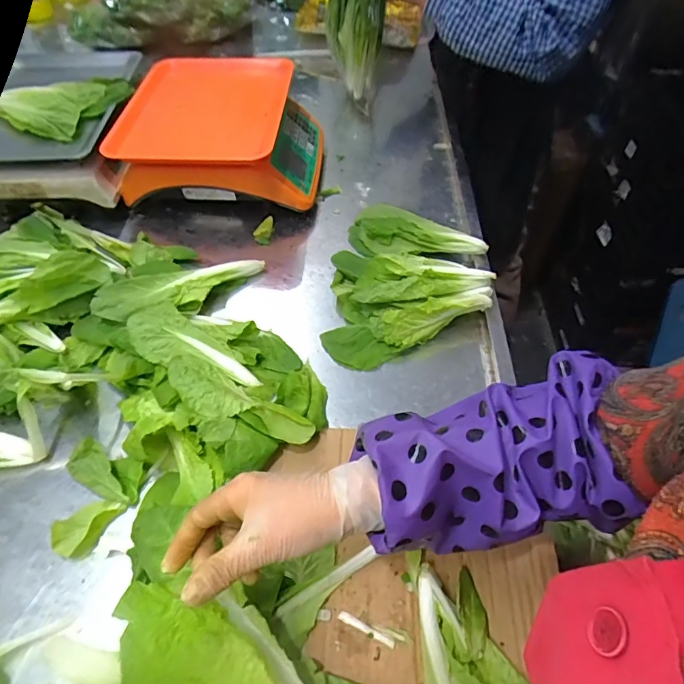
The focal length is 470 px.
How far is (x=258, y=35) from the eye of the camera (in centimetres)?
112.0

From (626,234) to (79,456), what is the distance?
1.265 m

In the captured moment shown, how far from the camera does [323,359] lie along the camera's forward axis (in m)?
0.562

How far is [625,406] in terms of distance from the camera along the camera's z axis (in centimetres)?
28.9

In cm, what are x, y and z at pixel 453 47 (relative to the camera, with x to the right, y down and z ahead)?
(16.1, -42.7, 67.5)

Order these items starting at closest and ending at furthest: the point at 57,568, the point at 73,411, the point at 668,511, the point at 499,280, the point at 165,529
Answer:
the point at 668,511 → the point at 165,529 → the point at 57,568 → the point at 73,411 → the point at 499,280

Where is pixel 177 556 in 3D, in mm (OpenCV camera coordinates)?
(-115, 150, 325)

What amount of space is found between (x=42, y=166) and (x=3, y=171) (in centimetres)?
5.6

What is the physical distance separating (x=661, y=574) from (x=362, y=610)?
0.912ft

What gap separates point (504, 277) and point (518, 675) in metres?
0.870

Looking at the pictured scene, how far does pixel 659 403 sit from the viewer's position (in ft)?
0.868

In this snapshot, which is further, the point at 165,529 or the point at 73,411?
the point at 73,411

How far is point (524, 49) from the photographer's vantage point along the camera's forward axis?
0.644 metres

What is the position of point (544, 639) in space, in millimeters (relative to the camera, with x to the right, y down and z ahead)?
(100, 147, 230)

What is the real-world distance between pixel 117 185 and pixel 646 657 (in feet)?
2.440

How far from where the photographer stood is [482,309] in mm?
568

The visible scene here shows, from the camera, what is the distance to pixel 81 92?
69.0 centimetres

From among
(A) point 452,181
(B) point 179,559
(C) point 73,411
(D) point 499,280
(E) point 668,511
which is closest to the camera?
(E) point 668,511

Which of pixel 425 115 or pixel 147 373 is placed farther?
pixel 425 115

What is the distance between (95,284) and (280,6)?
88.6 cm

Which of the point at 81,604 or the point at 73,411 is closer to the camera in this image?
the point at 81,604

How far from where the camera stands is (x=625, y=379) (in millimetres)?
316

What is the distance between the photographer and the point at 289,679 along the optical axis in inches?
12.47
